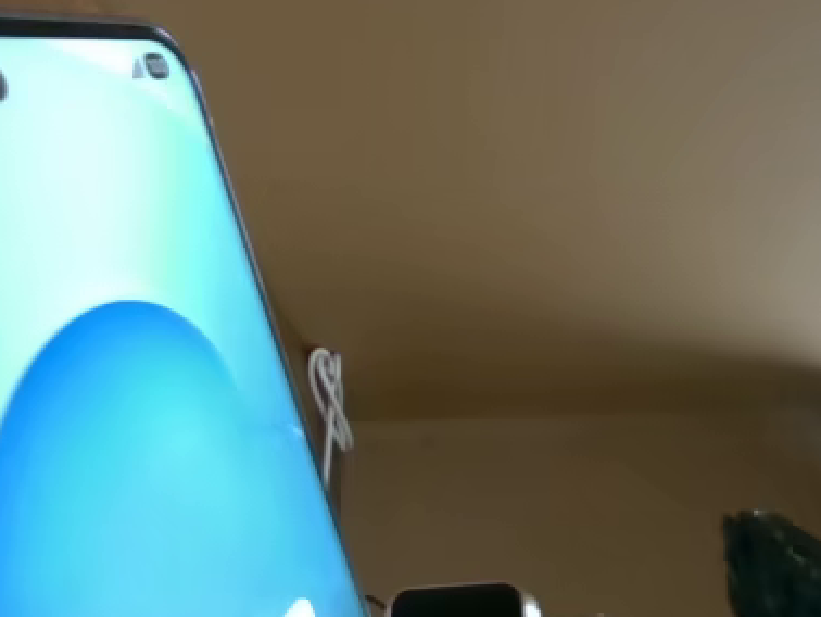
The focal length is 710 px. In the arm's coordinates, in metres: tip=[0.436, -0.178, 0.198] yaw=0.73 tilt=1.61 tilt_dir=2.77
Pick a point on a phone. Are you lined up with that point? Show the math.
Phone: pixel (57, 511)
Where the gripper would land if lowered vertically: (293, 554)
Gap right in the picture ≈ -0.018 m
Gap up in the picture ≈ -0.036 m, after correcting for the viewing angle (in raw pixels, the point is above the landing spot)
Picture right, in the arm's axes = (cos(yaw), sin(yaw)) = (cos(0.73), sin(0.73)) = (0.745, 0.667)
Picture up, in the arm's axes = (-sin(yaw), cos(yaw)) = (-0.667, 0.745)
Move = gap right × picture right + gap up × picture up = -0.018 × (0.745, 0.667) + (-0.036) × (-0.667, 0.745) = (0.011, -0.039) m
New position = tip + move = (0.436, -0.178) + (0.011, -0.039) = (0.447, -0.217) m
Distance to move = √(0.011² + (-0.039)²) = 0.041 m
Lined up (within 0.02 m)? 0.041 ≥ 0.02, so no
